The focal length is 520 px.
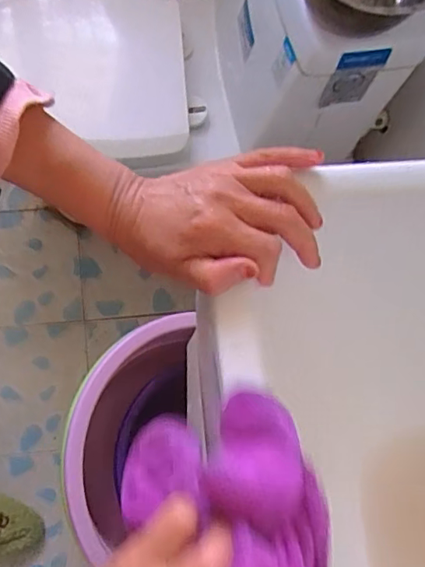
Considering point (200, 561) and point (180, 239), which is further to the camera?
point (180, 239)

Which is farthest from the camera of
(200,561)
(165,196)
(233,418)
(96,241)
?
(96,241)

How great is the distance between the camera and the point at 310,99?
82.4cm

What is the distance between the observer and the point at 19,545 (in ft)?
3.368

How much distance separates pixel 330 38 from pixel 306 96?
105mm

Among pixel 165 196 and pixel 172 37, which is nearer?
pixel 165 196

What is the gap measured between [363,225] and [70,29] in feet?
2.685

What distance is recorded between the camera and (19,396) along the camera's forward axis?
3.817ft

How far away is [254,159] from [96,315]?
0.971 meters

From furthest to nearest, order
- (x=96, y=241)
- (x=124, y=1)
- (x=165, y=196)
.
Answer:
(x=96, y=241)
(x=124, y=1)
(x=165, y=196)

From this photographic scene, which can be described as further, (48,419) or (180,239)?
(48,419)

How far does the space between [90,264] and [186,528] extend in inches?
42.19

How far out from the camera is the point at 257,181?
1.137 ft

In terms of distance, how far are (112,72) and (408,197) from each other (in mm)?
805

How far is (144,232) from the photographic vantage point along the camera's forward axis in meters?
0.351

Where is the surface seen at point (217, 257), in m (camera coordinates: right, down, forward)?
(0.002, -0.016, 0.337)

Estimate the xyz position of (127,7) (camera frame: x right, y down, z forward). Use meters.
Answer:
(-0.157, -0.489, 0.973)

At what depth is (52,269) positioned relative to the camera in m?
1.284

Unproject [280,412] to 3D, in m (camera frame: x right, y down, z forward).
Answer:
(0.041, 0.081, 0.327)

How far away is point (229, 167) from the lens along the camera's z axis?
1.162 feet

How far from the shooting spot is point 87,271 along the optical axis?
1.292m

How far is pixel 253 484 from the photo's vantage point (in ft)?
0.957

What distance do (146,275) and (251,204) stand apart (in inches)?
38.34
